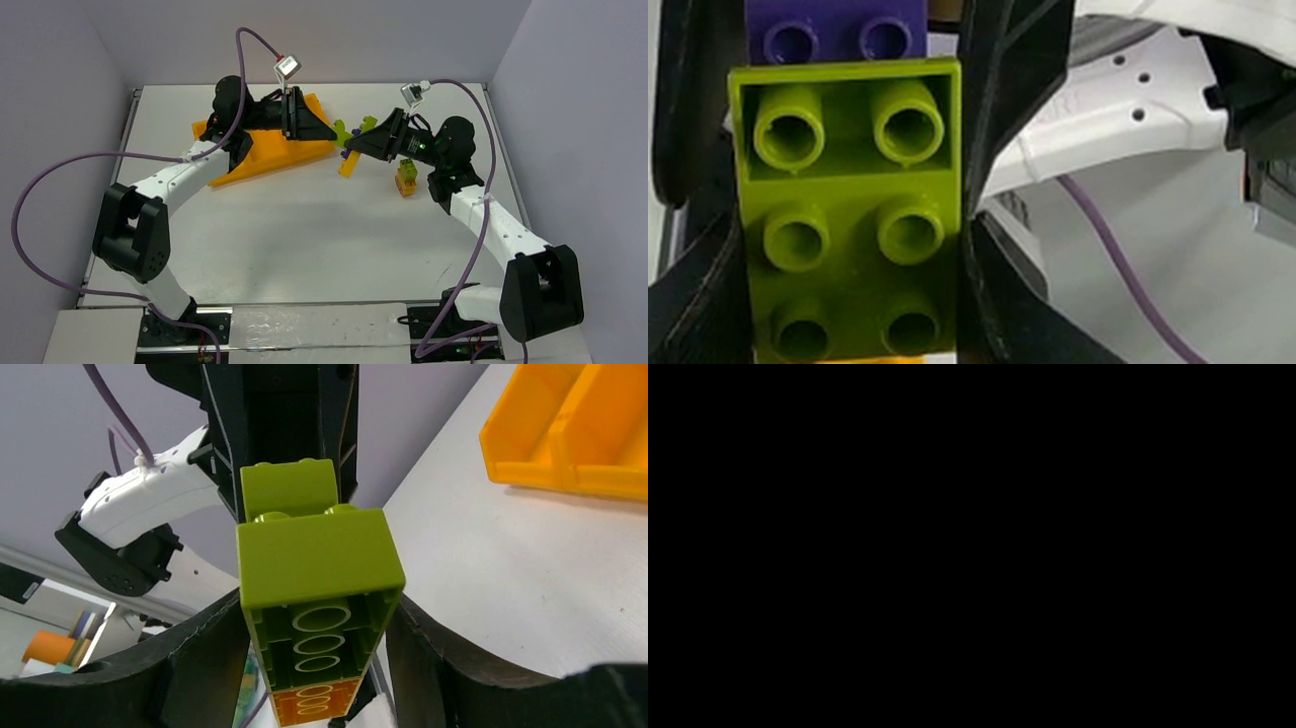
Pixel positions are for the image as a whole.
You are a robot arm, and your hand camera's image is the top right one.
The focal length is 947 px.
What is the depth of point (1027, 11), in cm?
19.7
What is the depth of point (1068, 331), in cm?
9.8
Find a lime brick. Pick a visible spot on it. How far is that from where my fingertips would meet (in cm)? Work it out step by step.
Where the fingertips would meet: at (857, 231), depth ≈ 14.9 cm
Lime brick: at (847, 222), depth ≈ 12.9 cm
Ahead = object depth - fingertip depth = 12.9 - 14.9 = -2.0 cm
Right of the fingertips ≈ -0.1 cm
Down from the fingertips ≈ -0.3 cm
Straight-line distance = sqrt(ahead^2 + right^2 + down^2) = sqrt((-2.0)^2 + (-0.1)^2 + (-0.3)^2) = 2.0 cm
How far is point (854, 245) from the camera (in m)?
0.131
